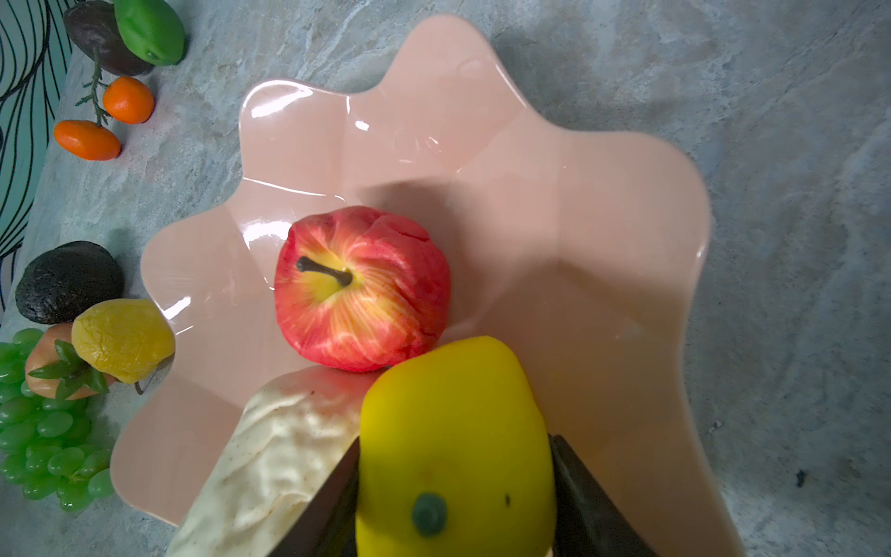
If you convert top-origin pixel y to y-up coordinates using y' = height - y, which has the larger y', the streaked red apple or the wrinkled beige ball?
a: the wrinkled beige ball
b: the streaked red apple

b

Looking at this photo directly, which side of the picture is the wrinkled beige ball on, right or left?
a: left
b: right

a

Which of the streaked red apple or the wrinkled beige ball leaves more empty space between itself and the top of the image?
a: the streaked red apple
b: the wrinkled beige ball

b

